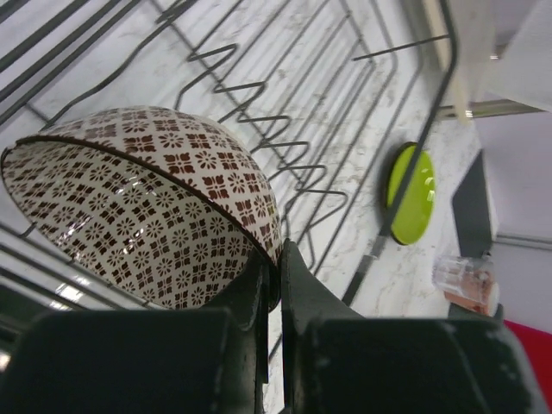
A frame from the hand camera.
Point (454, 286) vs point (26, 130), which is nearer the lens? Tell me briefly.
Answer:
Looks like point (26, 130).
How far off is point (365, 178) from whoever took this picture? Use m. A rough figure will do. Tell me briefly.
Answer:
Around 0.47 m.
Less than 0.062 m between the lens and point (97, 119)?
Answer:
No
